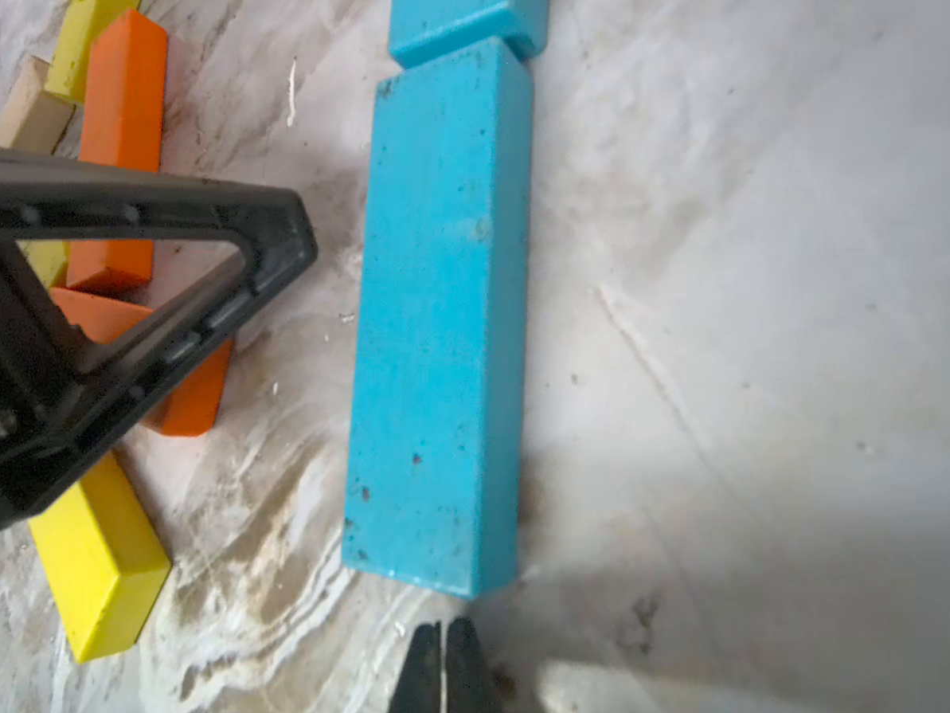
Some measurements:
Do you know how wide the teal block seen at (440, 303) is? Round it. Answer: 3 cm
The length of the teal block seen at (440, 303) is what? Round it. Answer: 9 cm
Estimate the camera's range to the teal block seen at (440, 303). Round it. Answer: 9 cm
